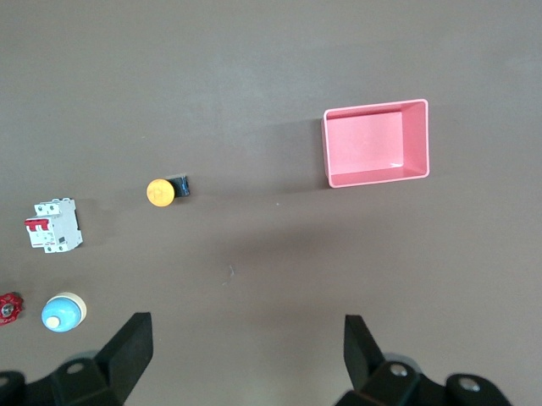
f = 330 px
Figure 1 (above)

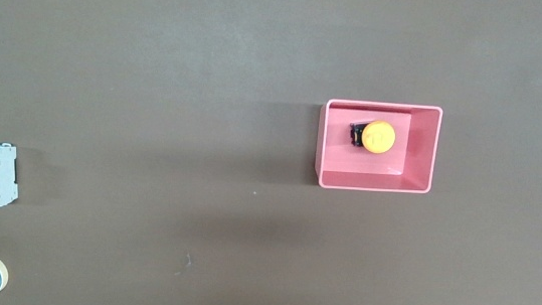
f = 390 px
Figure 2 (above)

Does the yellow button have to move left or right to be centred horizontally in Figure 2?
left
